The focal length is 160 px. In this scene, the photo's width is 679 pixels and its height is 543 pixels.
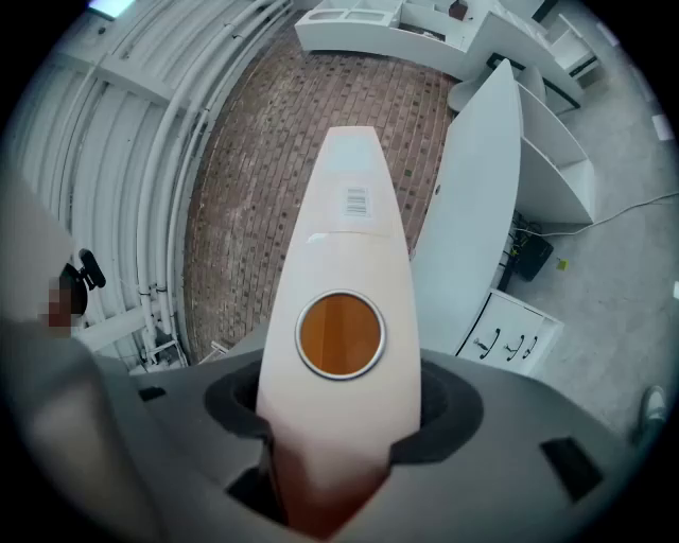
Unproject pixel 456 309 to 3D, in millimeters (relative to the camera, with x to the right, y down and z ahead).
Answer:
(344, 114, 402)

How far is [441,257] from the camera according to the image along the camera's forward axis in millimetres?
571

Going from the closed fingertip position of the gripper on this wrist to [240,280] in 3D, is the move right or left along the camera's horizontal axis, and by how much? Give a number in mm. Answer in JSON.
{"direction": "left", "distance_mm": 736}

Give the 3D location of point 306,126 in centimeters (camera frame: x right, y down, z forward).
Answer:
(-21.9, -94.7, 83.8)

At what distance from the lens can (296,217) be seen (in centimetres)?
95.6

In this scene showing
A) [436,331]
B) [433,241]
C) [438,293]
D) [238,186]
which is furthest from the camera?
[238,186]

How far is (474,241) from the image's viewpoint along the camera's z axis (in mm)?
390

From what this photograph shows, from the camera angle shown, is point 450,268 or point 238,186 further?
point 238,186

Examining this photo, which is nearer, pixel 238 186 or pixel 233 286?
pixel 238 186

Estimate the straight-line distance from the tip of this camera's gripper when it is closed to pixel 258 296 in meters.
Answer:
1.155

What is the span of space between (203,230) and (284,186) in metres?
0.819

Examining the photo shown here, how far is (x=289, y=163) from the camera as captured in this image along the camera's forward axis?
0.899 m

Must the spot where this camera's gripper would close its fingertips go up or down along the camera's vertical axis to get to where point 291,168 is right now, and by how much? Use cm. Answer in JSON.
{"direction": "up", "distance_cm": 70.6}

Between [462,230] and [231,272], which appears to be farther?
[231,272]

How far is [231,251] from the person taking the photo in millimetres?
1062

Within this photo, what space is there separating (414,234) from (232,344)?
5.575 feet

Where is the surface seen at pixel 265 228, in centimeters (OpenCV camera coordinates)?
(-48.9, -27.7, 99.5)

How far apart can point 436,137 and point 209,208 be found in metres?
1.708

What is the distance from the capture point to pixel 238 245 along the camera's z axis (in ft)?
3.429

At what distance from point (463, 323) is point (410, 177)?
83.6 cm

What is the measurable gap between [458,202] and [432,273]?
309mm

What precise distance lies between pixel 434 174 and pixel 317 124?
2.633ft

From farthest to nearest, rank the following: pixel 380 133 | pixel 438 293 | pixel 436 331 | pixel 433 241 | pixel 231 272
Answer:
pixel 231 272, pixel 380 133, pixel 433 241, pixel 438 293, pixel 436 331

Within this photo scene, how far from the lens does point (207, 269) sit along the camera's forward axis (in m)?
1.130

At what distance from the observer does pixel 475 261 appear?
370 millimetres

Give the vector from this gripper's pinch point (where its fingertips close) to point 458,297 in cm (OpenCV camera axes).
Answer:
(36.1, 2.8, 30.1)

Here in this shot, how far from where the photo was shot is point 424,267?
69.3cm
